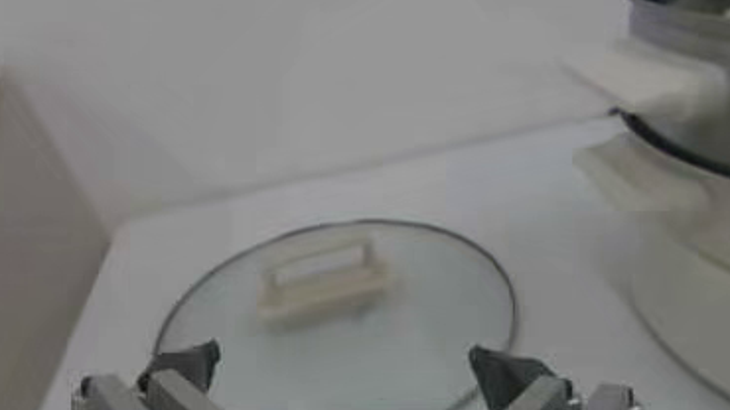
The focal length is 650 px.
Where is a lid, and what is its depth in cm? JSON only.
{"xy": [348, 312], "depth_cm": 50.6}
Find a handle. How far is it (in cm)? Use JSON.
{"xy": [659, 83], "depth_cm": 29.8}
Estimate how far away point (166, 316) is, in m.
0.556
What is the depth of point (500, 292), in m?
0.493
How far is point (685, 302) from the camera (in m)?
0.369
